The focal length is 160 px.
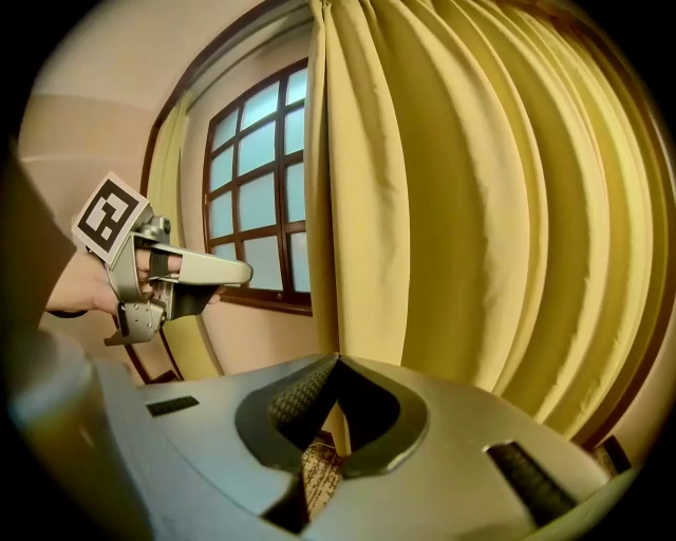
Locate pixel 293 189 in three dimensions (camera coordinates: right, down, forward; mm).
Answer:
(-160, -279, 505)

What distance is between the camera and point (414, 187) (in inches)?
10.36

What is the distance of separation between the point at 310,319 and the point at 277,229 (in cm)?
35.3

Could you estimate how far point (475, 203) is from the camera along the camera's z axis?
22.1 centimetres

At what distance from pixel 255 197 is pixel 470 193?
0.69 m

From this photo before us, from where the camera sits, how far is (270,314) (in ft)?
2.07

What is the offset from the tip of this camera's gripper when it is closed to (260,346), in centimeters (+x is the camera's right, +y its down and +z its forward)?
(-38.9, 32.7, 59.9)

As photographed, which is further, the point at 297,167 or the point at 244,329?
the point at 244,329

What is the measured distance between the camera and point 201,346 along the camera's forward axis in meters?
0.79

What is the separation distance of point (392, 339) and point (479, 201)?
315mm

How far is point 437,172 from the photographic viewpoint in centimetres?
24.1

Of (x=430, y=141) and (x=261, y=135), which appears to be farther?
(x=261, y=135)

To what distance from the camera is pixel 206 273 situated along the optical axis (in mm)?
130

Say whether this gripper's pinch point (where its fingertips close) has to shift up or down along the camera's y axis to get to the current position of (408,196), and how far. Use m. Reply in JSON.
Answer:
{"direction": "up", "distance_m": 0.191}

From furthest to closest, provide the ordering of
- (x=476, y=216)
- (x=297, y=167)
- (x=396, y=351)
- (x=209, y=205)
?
(x=209, y=205) → (x=297, y=167) → (x=396, y=351) → (x=476, y=216)

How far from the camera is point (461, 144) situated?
0.21m

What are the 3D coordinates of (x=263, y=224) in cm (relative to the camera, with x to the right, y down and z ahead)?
(-29.8, -17.9, 57.9)

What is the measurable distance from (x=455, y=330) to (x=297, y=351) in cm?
58.7

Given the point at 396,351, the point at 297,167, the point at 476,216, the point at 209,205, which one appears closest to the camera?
the point at 476,216

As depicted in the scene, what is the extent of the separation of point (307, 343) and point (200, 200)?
0.97m

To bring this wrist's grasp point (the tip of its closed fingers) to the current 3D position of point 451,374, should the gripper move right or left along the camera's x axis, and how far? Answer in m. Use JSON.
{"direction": "right", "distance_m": 0.253}

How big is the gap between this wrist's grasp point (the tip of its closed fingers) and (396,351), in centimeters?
27.5

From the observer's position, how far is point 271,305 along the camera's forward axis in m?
0.62

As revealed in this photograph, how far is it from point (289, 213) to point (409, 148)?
0.42 m

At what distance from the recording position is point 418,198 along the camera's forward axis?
26.4 centimetres

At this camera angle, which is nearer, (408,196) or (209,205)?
(408,196)

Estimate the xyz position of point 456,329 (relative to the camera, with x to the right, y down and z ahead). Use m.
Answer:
(0.233, 0.117, 0.264)
